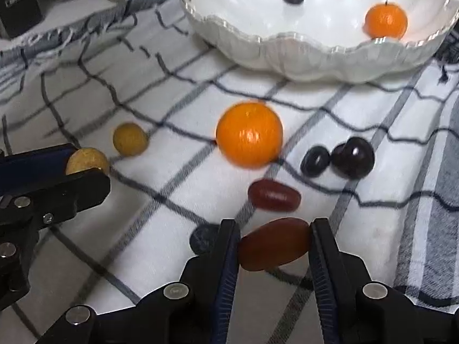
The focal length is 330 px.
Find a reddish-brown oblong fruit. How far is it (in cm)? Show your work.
Pixel: (276, 243)
Opposite edges: (267, 222), (280, 265)
Span in pixels = √((280 − 267)² + (265 − 222)²) = 45 px
Actual span ≈ 1.6 cm
Depth = focal length × actual span ÷ span in pixels = 330 × 1.6 ÷ 45 = 11.7 cm
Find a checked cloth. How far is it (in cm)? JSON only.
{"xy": [435, 221], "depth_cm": 17.2}
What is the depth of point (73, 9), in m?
0.503
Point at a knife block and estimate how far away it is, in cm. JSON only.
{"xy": [10, 10], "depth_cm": 41.5}
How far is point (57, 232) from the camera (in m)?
0.184
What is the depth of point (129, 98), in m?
0.285
